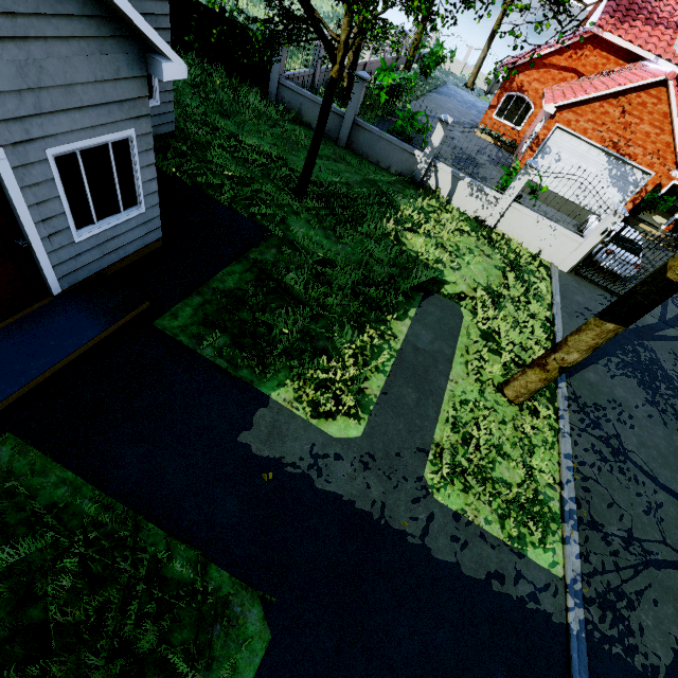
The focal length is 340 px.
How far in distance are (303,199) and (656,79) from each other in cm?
1622

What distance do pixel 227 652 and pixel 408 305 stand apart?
7141 mm

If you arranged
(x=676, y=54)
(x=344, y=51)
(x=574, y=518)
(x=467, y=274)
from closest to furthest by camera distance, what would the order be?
1. (x=574, y=518)
2. (x=344, y=51)
3. (x=467, y=274)
4. (x=676, y=54)

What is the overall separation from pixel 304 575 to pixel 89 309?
5121mm

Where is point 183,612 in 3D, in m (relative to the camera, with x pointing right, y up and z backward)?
(-1.73, -3.06, -3.79)

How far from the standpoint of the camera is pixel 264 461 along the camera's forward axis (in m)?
5.05

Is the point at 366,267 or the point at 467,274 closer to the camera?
the point at 366,267

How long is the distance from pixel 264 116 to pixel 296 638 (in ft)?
47.6

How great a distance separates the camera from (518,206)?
12.4 metres

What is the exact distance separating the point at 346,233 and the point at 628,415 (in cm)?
876

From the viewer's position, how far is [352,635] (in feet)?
13.6

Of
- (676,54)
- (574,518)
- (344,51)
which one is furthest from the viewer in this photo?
(676,54)

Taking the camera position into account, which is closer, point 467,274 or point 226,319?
point 226,319

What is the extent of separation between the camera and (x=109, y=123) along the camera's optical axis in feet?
15.5

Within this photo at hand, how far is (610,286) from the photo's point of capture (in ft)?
44.1

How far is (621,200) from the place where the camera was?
1720cm

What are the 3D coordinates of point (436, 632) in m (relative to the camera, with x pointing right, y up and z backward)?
(1.29, -3.86, -4.45)

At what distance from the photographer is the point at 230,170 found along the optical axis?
9.52 m

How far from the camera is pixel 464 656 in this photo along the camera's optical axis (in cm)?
440

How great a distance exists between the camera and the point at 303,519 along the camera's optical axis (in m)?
4.77

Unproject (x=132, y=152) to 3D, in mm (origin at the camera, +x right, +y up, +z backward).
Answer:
(-3203, 2906, -5270)

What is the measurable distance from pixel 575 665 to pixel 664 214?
95.2ft
